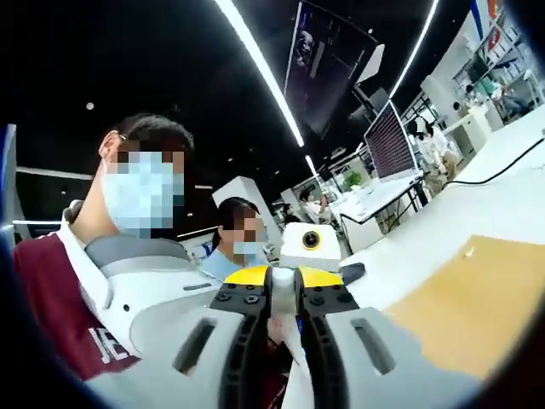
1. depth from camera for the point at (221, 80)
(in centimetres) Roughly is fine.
209
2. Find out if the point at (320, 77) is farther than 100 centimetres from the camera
No
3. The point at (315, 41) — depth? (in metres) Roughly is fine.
0.51
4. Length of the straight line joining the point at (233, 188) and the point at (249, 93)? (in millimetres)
2619
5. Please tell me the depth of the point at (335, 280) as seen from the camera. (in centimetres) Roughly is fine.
9
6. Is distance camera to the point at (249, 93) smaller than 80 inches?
No
